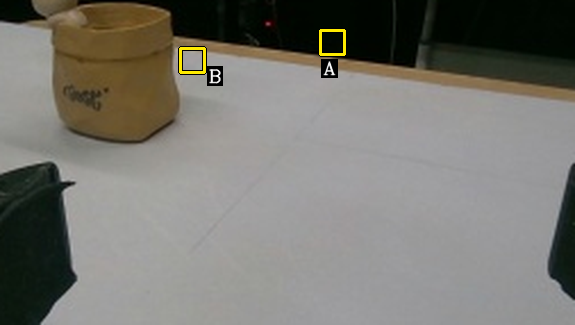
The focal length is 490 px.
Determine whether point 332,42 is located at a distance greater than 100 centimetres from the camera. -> Yes.
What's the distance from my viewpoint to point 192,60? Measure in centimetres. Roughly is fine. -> 49
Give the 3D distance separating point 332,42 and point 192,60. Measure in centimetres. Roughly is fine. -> 139
